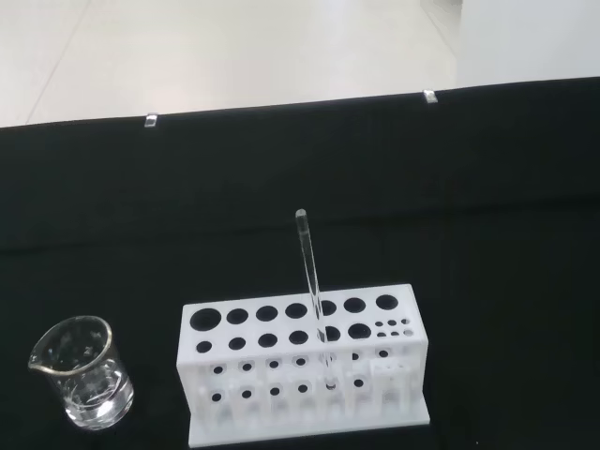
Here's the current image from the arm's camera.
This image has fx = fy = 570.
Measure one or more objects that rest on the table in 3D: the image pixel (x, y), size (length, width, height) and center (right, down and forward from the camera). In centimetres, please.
1. white test tube rack: [254, 368]; [22.5, 9.8, 8.7]; [0.3, 13.5, 55.6] cm
2. glass beaker: [78, 355]; [7.0, 6.7, 9.5]; [-20.3, 14.5, 55.5] cm

